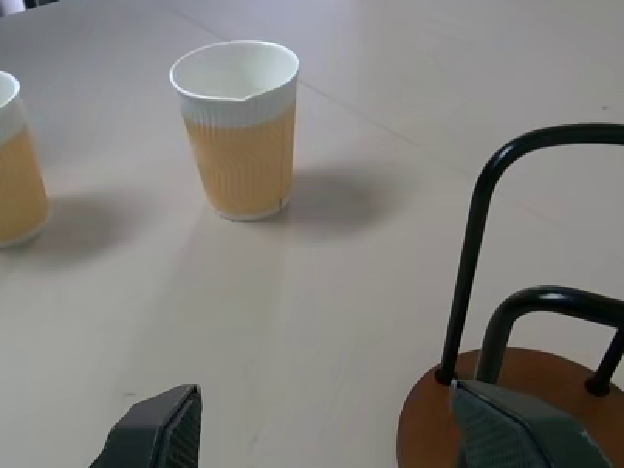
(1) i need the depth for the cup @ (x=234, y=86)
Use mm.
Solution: About 360 mm
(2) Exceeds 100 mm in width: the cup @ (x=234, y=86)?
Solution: No
